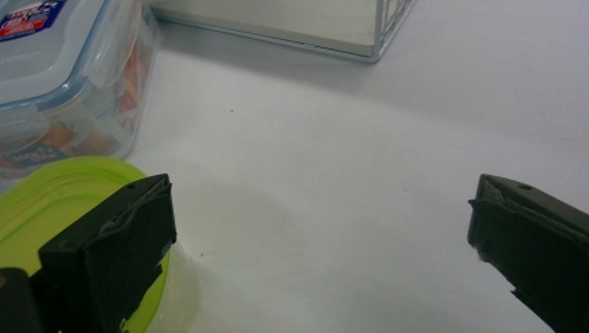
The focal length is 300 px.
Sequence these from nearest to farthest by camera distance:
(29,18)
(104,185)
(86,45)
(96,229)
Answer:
(96,229), (104,185), (86,45), (29,18)

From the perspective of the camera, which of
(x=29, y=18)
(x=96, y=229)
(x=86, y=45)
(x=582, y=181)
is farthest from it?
(x=29, y=18)

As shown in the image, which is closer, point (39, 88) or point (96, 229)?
point (96, 229)

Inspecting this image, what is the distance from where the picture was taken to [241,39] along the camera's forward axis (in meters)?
0.288

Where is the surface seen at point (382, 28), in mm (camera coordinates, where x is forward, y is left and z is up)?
(222, -66, 102)

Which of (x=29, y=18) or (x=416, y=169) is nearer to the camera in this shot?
(x=416, y=169)

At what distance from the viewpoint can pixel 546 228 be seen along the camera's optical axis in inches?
2.52

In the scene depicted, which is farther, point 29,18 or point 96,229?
point 29,18

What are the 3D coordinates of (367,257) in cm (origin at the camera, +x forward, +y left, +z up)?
(15.9, -3.9, -4.8)

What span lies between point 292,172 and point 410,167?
0.073 m

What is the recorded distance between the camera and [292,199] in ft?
0.604

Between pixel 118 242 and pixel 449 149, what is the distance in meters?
0.183

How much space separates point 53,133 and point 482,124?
0.894 feet

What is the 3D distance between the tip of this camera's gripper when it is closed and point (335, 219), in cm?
6.7

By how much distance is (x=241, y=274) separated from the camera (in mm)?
164

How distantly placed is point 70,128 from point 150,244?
0.159m

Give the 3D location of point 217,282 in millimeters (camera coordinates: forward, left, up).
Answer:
(163, 41, -63)

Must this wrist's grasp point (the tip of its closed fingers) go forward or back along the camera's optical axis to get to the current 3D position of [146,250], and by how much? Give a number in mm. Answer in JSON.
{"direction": "back", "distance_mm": 37}

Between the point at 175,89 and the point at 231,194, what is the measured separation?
0.413ft

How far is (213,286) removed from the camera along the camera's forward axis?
0.162 m

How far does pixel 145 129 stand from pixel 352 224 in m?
0.177

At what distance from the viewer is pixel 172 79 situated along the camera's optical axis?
0.886 ft

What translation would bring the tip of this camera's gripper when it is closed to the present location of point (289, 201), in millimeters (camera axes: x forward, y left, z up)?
(71, 11, -15)

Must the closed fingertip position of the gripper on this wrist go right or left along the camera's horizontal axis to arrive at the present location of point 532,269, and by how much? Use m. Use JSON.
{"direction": "right", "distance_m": 0.045}

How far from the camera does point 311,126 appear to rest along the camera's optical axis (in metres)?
0.214

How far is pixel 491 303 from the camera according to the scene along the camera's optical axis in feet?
0.457

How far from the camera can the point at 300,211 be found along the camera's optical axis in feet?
0.587
